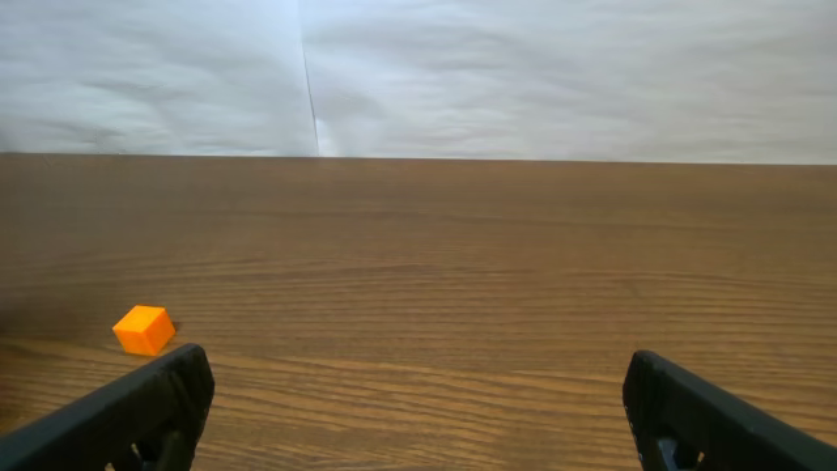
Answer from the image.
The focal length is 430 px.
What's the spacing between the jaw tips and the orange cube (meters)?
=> 0.300
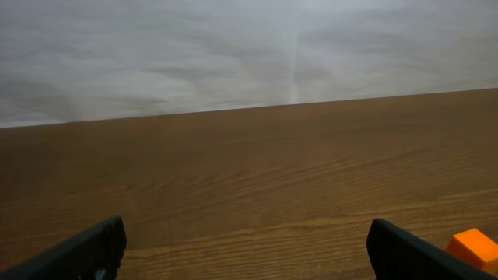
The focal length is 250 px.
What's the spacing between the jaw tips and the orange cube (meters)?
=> 0.235
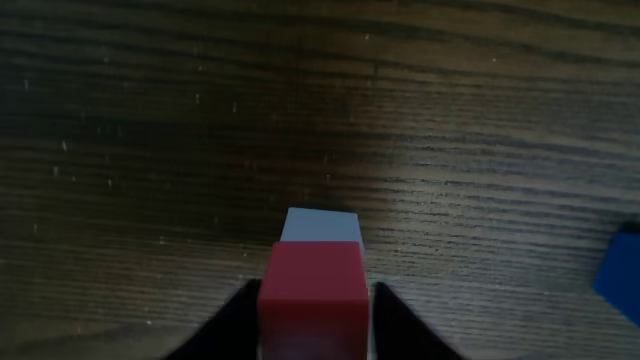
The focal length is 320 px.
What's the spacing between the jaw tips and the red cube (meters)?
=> 0.028
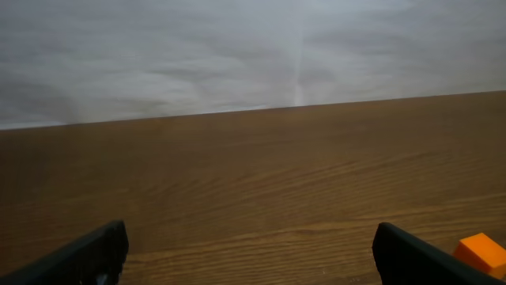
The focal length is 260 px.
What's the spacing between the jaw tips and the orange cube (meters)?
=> 0.235
